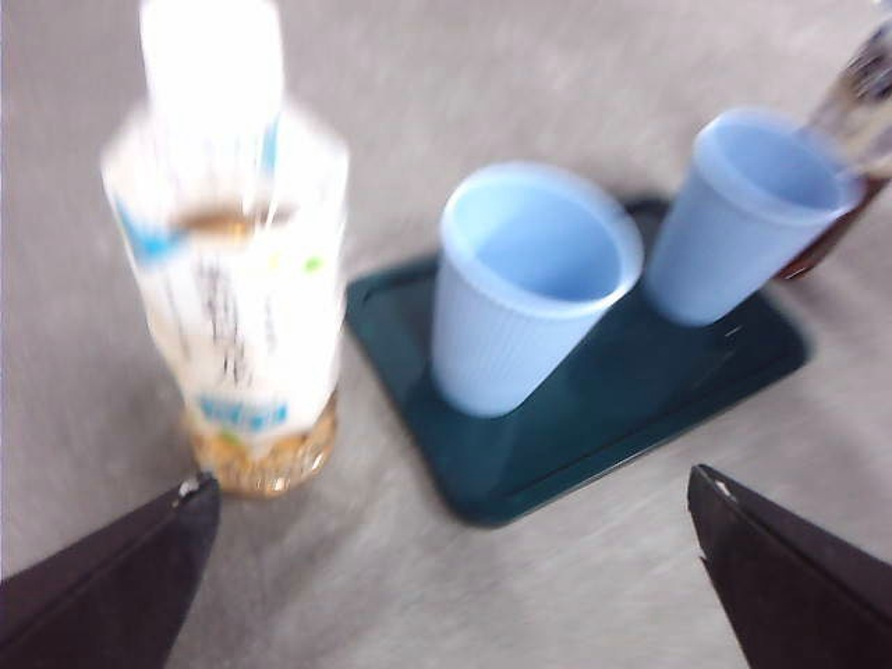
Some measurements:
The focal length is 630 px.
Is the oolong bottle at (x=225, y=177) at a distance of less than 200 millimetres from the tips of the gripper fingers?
yes
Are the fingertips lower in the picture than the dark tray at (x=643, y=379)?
yes
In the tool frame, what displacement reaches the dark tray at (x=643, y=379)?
111 millimetres to the right; 88 millimetres down; 243 millimetres forward
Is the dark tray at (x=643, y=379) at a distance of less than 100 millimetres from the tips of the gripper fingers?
no
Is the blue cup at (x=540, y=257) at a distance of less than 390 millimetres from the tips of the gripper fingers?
yes
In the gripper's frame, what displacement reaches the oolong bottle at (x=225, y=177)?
61 millimetres to the left; 52 millimetres up; 63 millimetres forward
